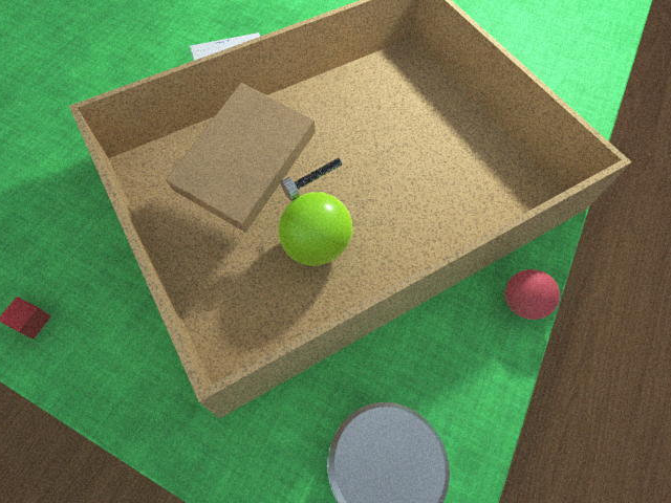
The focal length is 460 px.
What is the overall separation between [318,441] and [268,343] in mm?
88

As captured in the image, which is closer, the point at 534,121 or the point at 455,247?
the point at 455,247

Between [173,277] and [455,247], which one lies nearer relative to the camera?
[173,277]

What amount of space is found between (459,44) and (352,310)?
348mm

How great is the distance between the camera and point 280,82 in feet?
1.705

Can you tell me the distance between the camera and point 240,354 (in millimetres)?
385

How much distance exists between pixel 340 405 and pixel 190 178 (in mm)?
221

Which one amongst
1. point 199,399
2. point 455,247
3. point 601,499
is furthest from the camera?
point 601,499

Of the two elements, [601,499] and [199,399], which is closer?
[199,399]

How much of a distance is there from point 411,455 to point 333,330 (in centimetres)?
10.2

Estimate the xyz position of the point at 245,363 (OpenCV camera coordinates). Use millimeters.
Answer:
(-75, 93, 382)

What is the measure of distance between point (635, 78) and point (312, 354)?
5.791 ft

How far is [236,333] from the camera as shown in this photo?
393 millimetres

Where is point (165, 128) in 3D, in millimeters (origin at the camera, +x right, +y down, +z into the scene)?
(-181, -131, 483)

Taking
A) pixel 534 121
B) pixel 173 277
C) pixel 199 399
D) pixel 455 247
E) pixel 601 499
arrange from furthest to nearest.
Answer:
pixel 601 499, pixel 534 121, pixel 455 247, pixel 173 277, pixel 199 399

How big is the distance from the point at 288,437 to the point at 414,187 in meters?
0.267

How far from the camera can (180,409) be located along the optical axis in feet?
1.197

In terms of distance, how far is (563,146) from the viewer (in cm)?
45.3

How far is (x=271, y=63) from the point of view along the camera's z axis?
1.611ft

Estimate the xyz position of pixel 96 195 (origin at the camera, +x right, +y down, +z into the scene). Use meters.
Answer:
(-0.241, -0.056, 0.455)

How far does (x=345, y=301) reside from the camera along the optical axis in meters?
0.411

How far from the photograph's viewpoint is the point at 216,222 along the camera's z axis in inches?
17.45

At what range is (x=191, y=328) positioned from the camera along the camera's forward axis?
1.290ft
